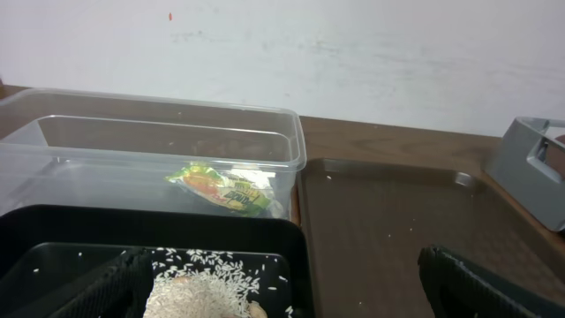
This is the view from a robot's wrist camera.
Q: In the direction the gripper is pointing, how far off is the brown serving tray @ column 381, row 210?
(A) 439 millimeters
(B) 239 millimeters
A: (B)
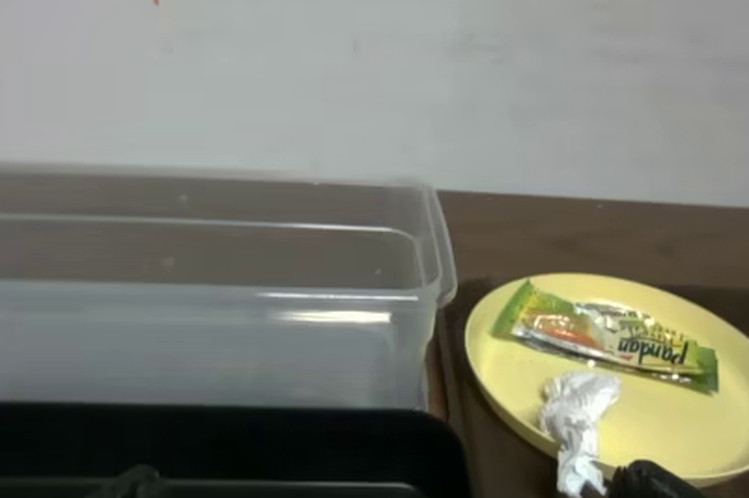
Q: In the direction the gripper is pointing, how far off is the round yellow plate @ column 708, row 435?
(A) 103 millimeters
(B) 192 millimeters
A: (B)
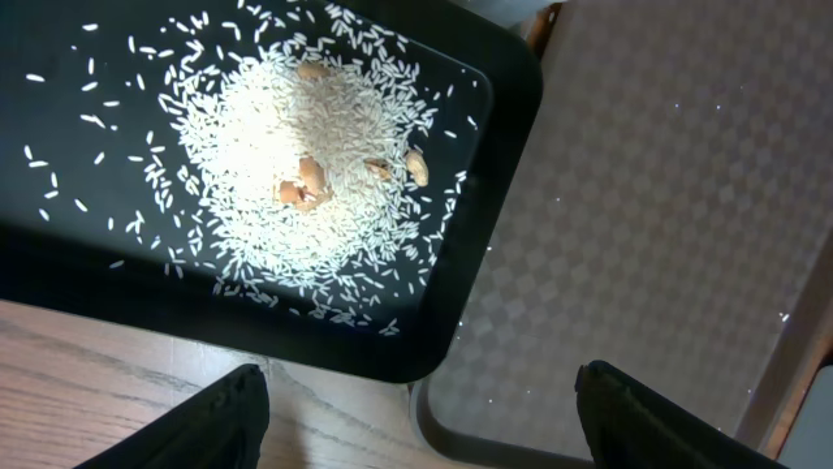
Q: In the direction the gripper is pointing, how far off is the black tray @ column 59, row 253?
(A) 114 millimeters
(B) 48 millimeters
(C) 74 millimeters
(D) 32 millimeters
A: (A)
